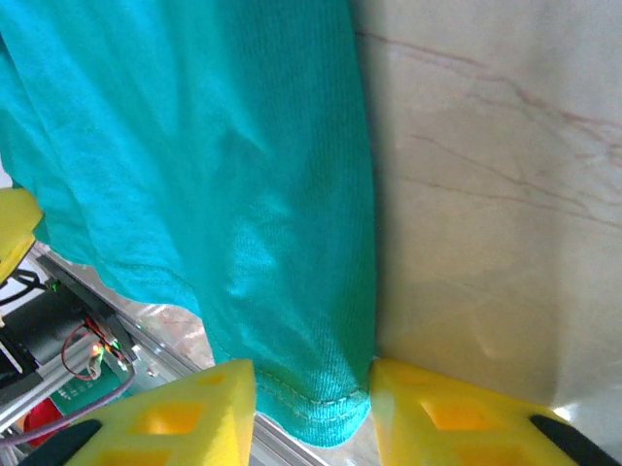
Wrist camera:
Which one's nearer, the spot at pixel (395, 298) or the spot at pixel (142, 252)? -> spot at pixel (395, 298)
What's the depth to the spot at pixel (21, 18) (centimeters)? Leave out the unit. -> 9.8
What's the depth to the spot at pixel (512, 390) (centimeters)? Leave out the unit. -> 6.7
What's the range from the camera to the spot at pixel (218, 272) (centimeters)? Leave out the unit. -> 9.4
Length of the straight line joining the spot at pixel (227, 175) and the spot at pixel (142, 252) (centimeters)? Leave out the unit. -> 7.3
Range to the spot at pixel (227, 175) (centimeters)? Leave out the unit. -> 7.4
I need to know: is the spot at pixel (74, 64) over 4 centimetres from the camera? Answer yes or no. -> Yes
